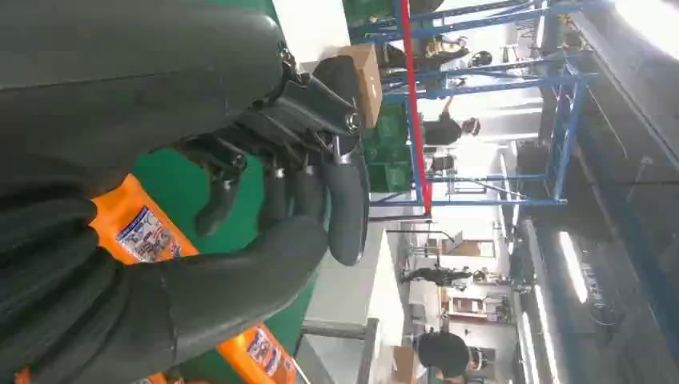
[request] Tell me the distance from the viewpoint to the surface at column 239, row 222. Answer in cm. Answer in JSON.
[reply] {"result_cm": 60.8}
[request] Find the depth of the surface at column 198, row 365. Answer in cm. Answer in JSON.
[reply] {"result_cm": 49.2}
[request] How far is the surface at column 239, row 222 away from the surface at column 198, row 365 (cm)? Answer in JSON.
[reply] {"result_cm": 23.1}
